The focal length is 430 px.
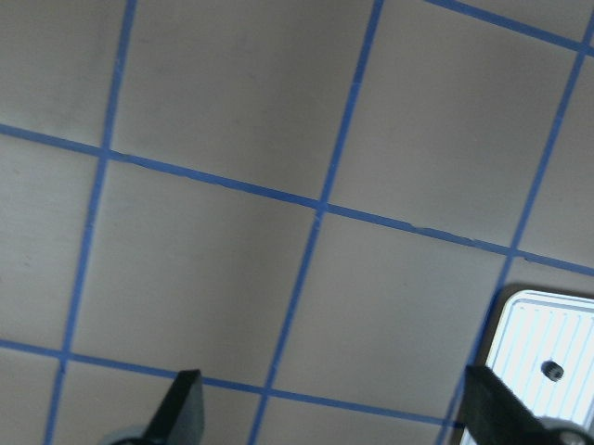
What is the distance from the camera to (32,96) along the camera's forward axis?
16.54 inches

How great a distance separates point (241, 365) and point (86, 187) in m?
0.261

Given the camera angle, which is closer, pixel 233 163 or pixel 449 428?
pixel 233 163

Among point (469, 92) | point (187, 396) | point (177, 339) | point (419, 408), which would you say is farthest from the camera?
point (419, 408)

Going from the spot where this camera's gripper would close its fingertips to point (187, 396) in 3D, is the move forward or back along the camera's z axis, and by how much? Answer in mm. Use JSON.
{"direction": "back", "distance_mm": 32}

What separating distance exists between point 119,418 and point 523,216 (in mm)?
524

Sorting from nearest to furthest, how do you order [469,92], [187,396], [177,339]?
[187,396] → [469,92] → [177,339]

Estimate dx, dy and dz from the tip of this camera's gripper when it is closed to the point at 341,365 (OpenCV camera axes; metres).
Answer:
(0.038, 0.111, 0.348)

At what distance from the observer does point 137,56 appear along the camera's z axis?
41.2 cm

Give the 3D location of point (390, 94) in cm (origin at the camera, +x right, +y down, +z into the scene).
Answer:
(9.0, -12.7, 42.7)

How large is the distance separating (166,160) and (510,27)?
1.191ft

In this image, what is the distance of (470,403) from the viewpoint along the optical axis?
14.0 centimetres

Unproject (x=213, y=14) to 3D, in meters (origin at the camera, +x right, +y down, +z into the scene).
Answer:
(-0.080, -0.195, 0.404)

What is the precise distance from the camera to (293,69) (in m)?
0.418

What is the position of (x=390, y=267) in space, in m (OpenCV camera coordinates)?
(0.101, 0.050, 0.477)

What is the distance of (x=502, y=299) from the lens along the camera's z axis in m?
0.491

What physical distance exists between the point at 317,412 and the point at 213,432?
0.132m

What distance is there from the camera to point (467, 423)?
144mm

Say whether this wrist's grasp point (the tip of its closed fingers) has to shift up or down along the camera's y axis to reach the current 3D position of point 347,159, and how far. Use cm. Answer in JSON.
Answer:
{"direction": "up", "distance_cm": 12.2}

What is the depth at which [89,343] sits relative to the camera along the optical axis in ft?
1.620

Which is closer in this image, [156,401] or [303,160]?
[303,160]

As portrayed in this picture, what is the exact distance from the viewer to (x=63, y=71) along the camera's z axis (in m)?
0.415

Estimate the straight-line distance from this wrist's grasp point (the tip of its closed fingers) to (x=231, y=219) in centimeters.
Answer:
31.5

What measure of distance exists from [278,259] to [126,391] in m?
0.247

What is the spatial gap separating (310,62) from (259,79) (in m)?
0.052

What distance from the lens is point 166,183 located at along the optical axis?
0.446 meters

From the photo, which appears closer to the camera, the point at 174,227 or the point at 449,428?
the point at 174,227
